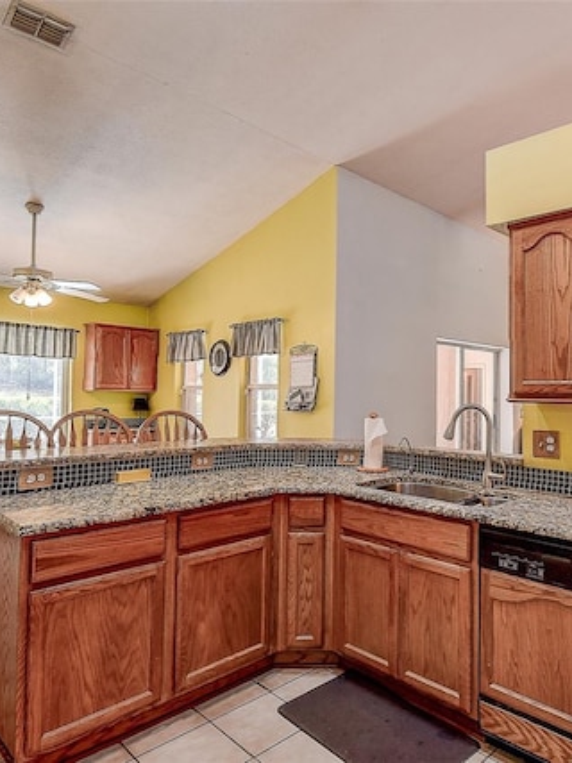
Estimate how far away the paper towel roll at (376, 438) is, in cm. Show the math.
Edges: (375, 412), (373, 471)
Actual span ~ 33.2 cm
Span in pixels = sqrt((375 - 373)**2 + (471 - 412)**2) = 59 px
Focal length ~ 530 px
Distance from the camera = focal length * actual span / span in pixels = 530 * 33.2 / 59 = 298.2 cm
